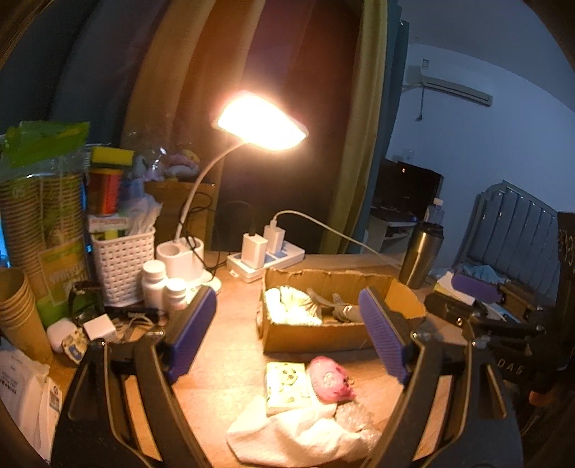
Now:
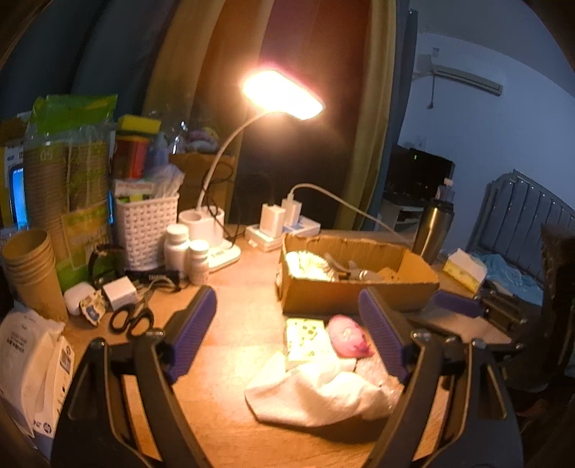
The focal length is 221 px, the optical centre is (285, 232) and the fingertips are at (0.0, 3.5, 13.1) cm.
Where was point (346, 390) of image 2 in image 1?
[324, 438]
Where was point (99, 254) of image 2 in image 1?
[77, 293]
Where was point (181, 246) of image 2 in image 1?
[158, 285]
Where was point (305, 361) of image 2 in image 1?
[285, 408]
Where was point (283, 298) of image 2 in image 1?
[263, 338]
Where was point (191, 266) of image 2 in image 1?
[169, 304]
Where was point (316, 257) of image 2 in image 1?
[298, 292]
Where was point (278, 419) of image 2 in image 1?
[259, 461]
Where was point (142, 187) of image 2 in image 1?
[117, 222]
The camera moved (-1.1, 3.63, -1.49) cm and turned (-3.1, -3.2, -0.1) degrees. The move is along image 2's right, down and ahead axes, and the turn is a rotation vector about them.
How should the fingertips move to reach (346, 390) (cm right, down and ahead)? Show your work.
Same point in image 1: (324, 438)
Lens distortion: too large to triangulate
Depth ≈ 14.6 cm
Right of the camera ≈ 5.1 cm
Down from the camera ≈ 13.3 cm
From the fingertips = (right, down, depth) − fingertips = (5.1, 13.3, 14.6) − (0.0, 3.5, 13.1) = (5.1, 9.8, 1.5) cm
Would closing now pinch that exact spot? no
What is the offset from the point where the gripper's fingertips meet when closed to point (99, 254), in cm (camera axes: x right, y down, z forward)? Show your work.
Same point in image 1: (77, 293)
Lens distortion: too large to triangulate
Depth ≈ 20.3 cm
Right of the camera ≈ -23.5 cm
Down from the camera ≈ 2.8 cm
From the fingertips = (right, down, depth) − fingertips = (-23.5, 2.8, 20.3) − (0.0, 3.5, 13.1) = (-23.5, -0.7, 7.2) cm
Would closing now pinch that exact spot? no
